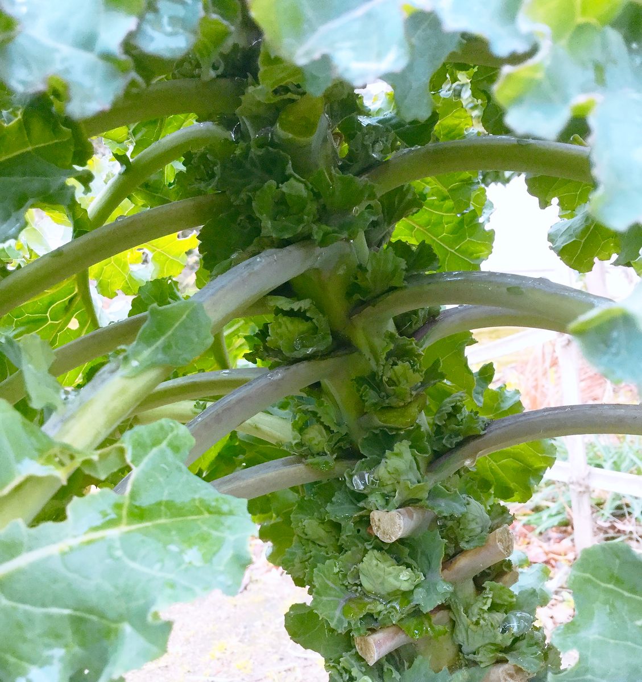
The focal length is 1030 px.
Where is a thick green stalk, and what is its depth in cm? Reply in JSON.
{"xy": [133, 390], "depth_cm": 47.3}
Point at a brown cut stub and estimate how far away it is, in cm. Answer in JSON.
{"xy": [392, 638], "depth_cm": 61.0}
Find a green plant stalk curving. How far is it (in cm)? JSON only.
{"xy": [483, 295], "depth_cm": 58.5}
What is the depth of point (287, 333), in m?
0.599
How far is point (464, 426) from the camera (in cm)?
65.1
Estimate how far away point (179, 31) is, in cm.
44.5
